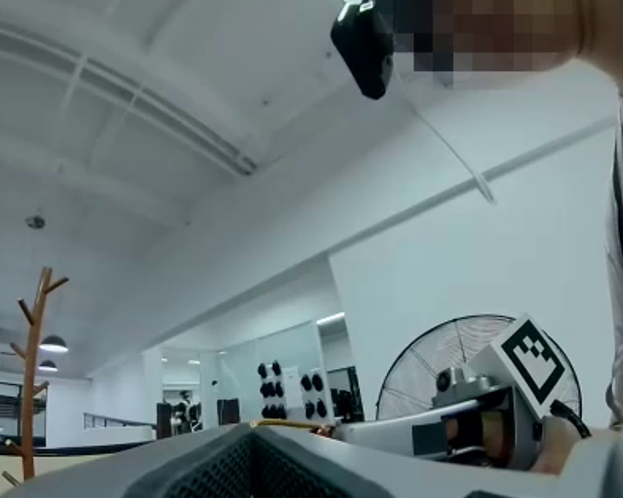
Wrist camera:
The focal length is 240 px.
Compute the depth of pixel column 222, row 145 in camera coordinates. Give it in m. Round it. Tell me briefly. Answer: I'd estimate 2.1 m.
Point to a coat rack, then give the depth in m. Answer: column 32, row 367, 0.3 m
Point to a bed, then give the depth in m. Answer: There isn't a bed in this view.
